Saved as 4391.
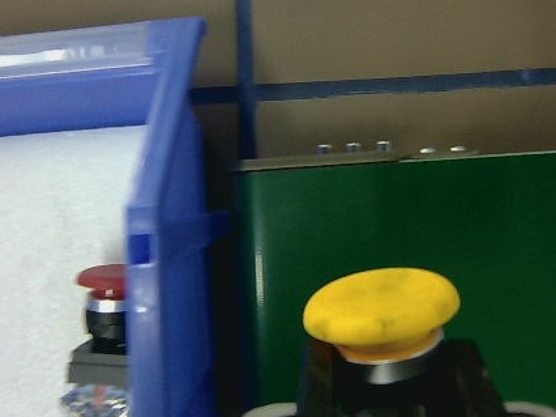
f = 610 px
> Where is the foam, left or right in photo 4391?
left
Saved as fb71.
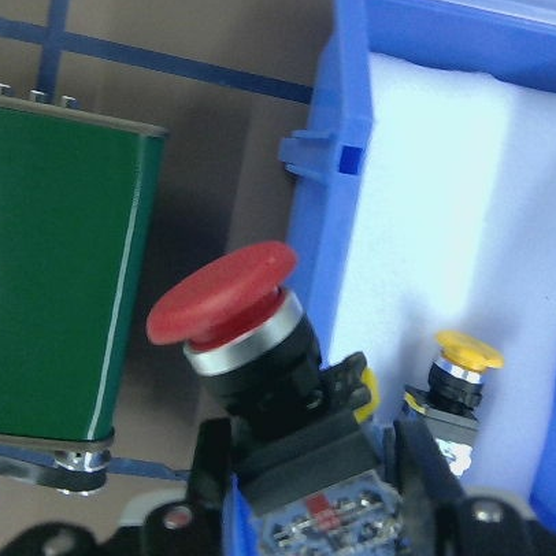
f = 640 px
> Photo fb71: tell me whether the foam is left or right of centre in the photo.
right
